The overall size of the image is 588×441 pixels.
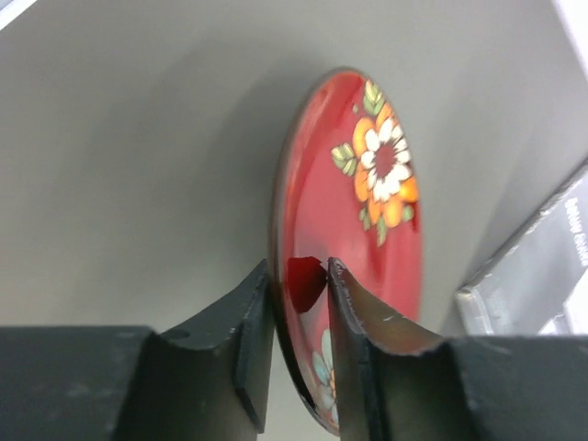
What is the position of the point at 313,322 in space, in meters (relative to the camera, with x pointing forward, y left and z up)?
(0.139, -0.006, -0.039)

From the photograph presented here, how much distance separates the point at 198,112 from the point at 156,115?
0.02 meters

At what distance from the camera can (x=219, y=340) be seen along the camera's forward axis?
0.07 metres

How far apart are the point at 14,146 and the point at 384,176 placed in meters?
0.17

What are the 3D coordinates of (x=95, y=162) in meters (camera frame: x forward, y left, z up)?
(0.147, 0.084, 0.024)

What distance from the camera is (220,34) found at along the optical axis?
6.75 inches

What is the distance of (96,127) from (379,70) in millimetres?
162

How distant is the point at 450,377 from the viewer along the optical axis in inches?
1.24

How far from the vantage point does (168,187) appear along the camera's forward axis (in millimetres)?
162

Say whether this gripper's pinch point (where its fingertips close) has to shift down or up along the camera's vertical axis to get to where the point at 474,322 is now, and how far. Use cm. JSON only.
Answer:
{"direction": "down", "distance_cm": 5.6}

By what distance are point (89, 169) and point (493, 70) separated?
287 mm

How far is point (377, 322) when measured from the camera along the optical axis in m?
0.08

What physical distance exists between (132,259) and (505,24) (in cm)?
32.0

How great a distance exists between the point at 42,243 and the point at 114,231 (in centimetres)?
2.6

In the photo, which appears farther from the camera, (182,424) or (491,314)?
(491,314)

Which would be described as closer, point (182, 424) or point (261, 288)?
point (182, 424)

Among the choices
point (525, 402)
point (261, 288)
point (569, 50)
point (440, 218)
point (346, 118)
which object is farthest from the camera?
point (569, 50)

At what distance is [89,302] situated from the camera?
0.482 ft

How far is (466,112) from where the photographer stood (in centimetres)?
26.2

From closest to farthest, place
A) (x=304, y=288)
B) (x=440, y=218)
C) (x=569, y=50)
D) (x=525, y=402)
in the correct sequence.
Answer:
(x=525, y=402) < (x=304, y=288) < (x=440, y=218) < (x=569, y=50)

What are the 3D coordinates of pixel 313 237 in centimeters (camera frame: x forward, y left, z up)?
(14.7, -0.6, -0.7)

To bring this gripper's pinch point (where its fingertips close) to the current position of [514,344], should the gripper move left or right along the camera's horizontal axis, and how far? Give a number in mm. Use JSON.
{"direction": "right", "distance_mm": 19}

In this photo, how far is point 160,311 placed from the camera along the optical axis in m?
0.16

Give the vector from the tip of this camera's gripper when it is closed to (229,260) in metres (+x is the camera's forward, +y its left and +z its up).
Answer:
(0.027, 0.035, 0.000)

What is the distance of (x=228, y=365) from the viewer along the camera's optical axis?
0.06 meters

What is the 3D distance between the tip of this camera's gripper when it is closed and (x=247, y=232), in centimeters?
4.3

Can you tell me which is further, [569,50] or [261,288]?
[569,50]
